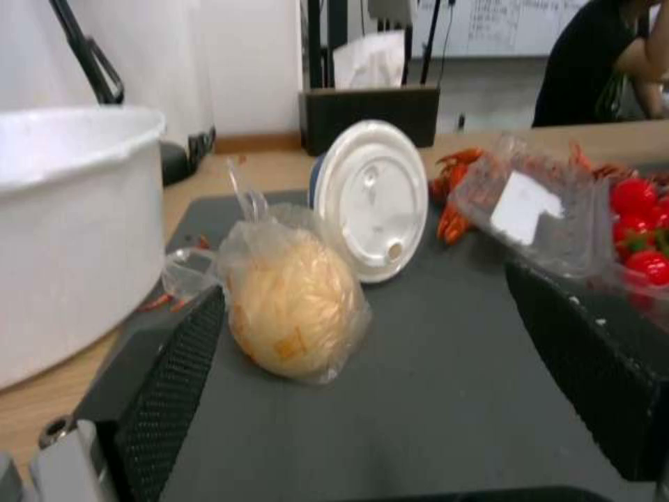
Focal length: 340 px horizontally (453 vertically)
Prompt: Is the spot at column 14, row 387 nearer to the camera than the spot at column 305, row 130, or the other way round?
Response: the spot at column 14, row 387

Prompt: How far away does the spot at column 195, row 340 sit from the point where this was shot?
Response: 10.1 cm

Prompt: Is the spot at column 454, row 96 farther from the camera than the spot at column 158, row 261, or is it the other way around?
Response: the spot at column 454, row 96

